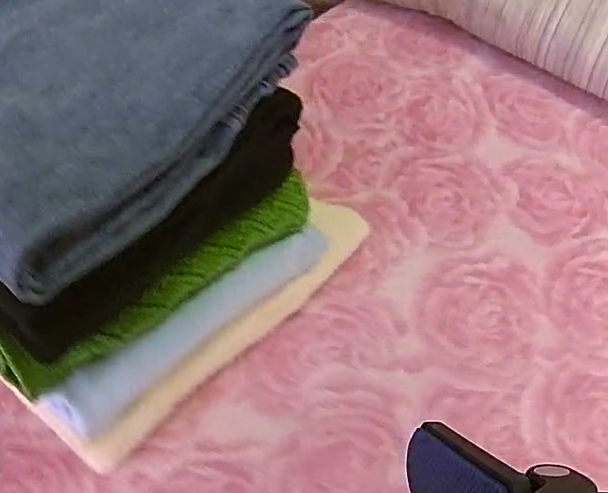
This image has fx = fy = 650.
distant one of point column 123, row 202, point column 292, row 442:
point column 292, row 442
distant one of point column 545, row 59, point column 397, row 268:
point column 545, row 59
distant one of point column 345, row 237, point column 262, row 91:
point column 345, row 237
viewer distance to point column 231, row 162:
388 mm
range point column 345, row 237 to point column 397, row 268:
57 mm
point column 545, row 59 to point column 231, row 162 straight line:
543 mm
